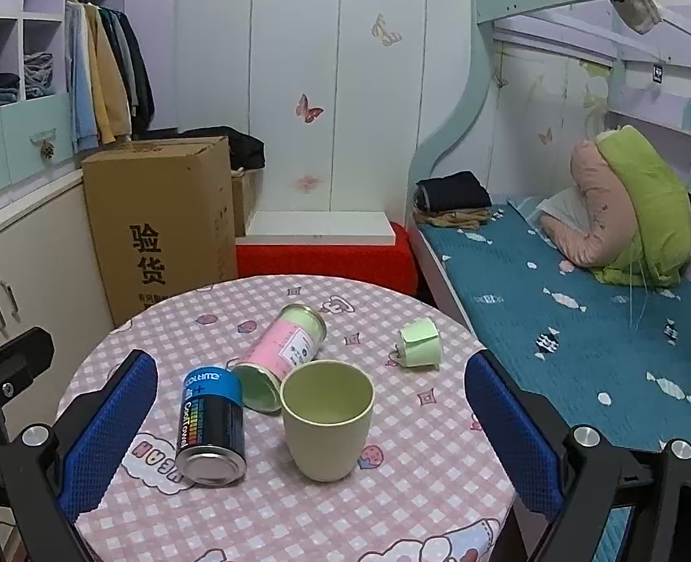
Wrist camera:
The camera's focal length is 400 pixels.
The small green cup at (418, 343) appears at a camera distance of 19 inches.
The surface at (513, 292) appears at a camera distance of 49 inches.
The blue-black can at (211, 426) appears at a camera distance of 13 inches.
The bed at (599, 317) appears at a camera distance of 43 inches.
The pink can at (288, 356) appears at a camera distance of 17 inches.
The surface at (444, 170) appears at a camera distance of 73 inches.
